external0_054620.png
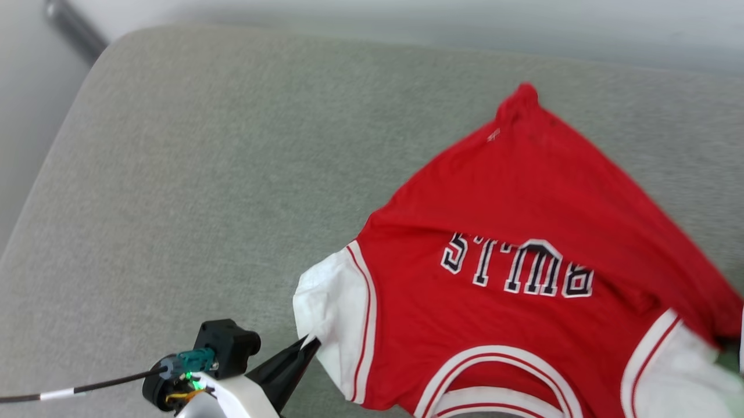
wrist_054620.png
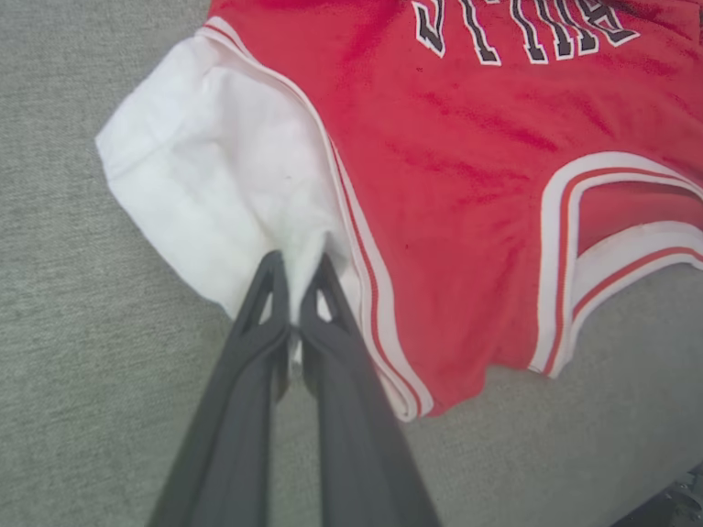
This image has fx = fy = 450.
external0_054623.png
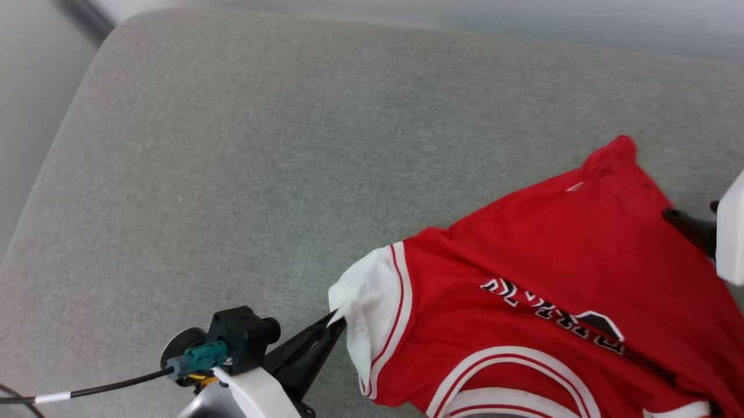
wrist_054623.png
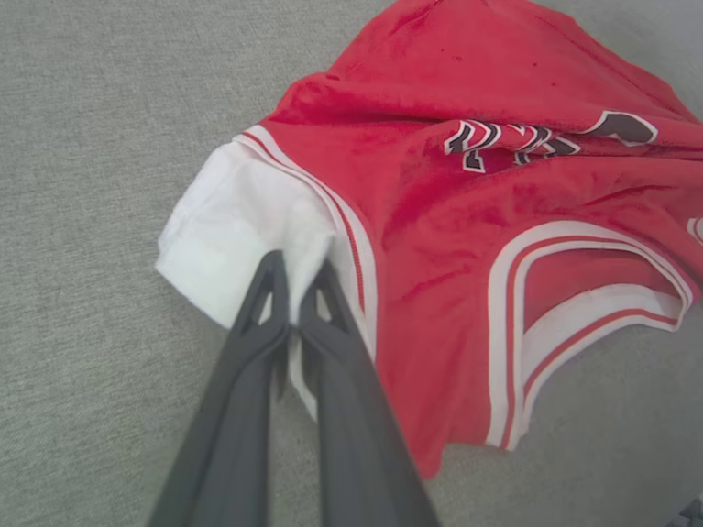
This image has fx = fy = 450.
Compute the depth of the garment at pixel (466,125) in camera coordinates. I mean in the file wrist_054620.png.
~206 mm
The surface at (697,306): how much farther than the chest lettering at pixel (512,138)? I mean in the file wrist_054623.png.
~41 mm
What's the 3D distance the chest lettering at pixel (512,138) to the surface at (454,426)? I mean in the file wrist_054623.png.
~143 mm
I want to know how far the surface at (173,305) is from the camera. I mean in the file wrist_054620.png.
~148 mm
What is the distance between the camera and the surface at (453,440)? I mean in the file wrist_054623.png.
~192 mm
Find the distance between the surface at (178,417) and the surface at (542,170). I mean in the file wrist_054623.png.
~207 mm
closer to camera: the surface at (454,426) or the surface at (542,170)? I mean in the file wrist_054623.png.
the surface at (454,426)
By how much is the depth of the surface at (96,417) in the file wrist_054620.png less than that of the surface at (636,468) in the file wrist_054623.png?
93 mm
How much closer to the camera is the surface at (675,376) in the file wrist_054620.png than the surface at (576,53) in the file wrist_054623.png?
106 mm
